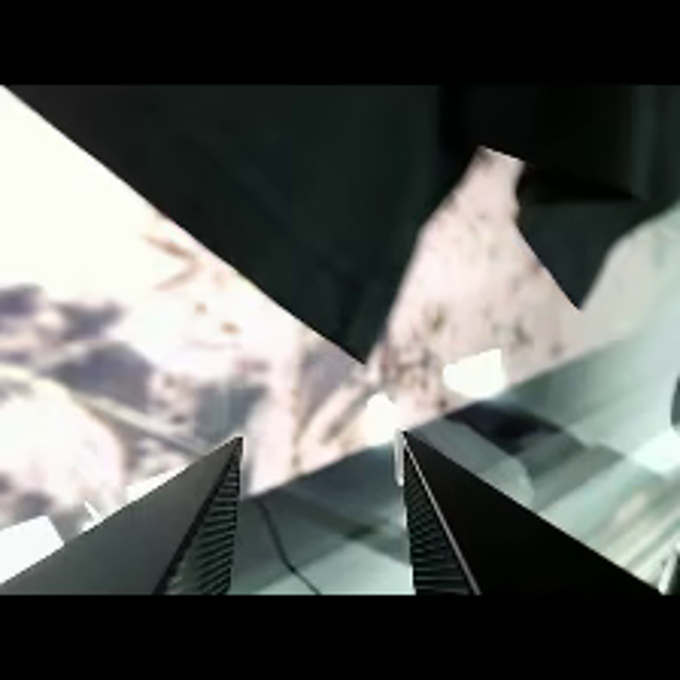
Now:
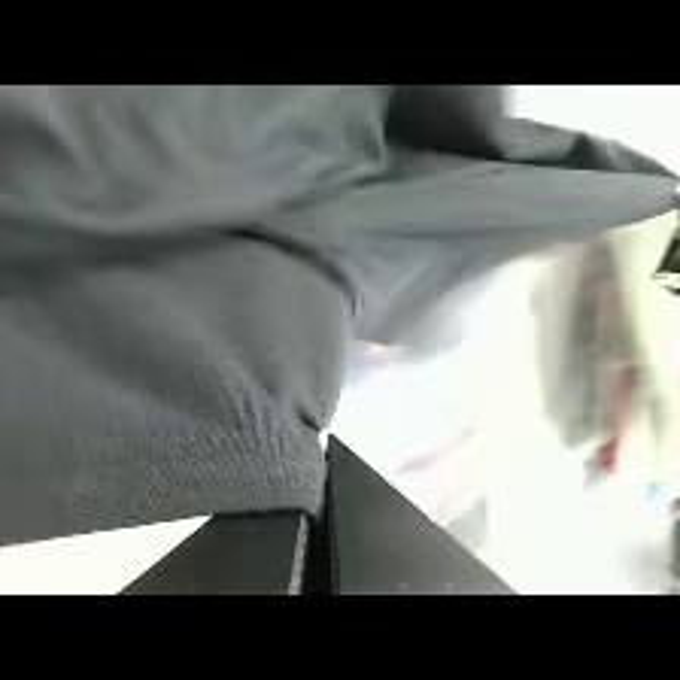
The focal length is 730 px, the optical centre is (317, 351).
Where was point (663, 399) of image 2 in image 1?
out of view
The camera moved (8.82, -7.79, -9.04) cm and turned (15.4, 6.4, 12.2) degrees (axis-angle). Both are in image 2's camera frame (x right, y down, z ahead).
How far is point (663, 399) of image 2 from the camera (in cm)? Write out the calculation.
In image 1: out of view, so can't triangulate
Depth ≈ 76.0 cm
